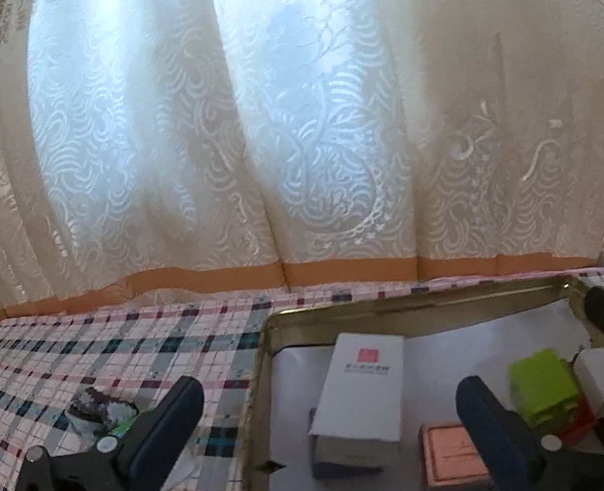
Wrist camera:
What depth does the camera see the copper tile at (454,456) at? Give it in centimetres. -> 11.1 cm.
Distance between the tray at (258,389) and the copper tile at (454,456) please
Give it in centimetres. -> 11.5 cm.
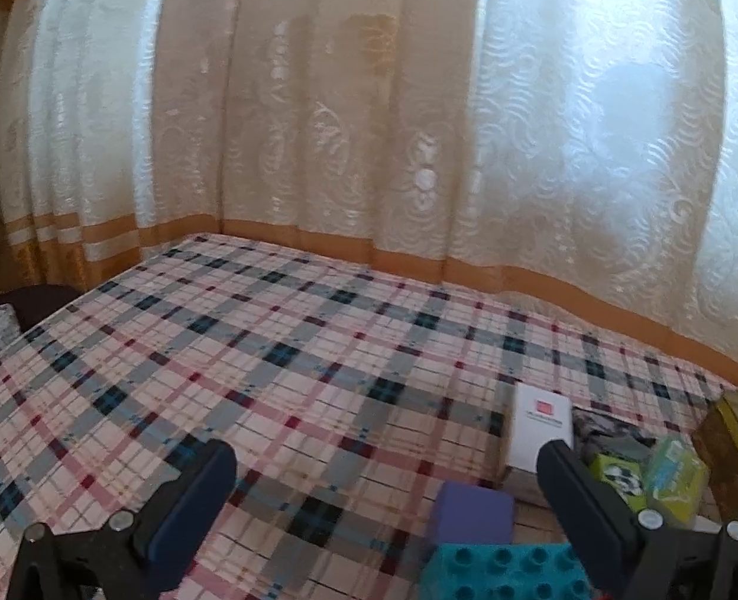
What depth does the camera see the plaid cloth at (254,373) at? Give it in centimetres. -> 24.1 cm.
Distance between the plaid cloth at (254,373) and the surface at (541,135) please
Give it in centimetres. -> 33.1 cm.
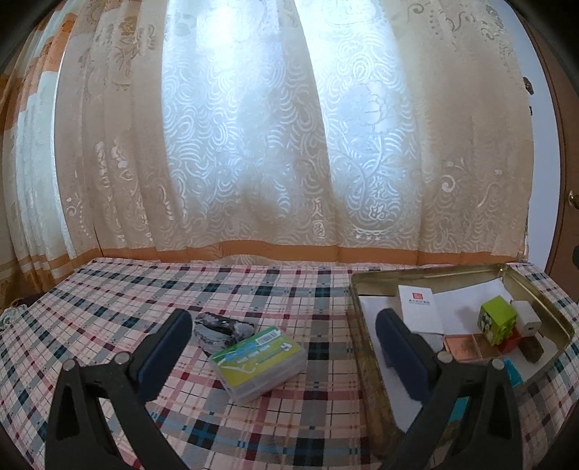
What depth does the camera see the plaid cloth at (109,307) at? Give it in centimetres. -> 26.5 cm.
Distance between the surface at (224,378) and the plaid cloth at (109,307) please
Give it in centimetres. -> 25.9 cm.
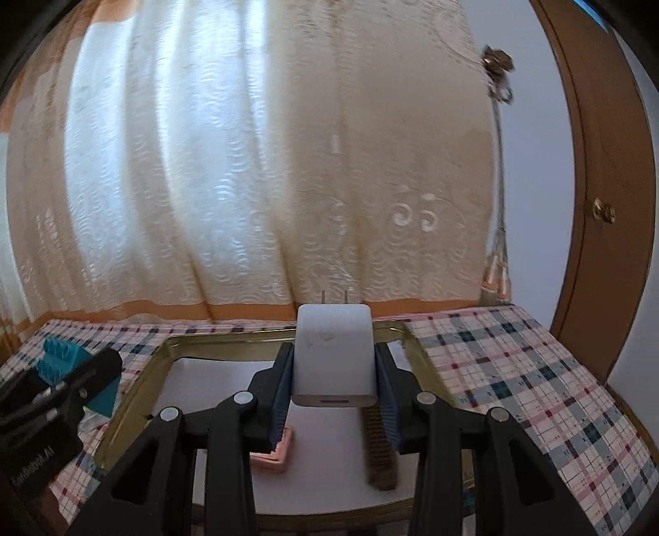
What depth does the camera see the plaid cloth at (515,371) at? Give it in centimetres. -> 23.4 cm.
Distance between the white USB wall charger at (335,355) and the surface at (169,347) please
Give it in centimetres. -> 25.1 cm.
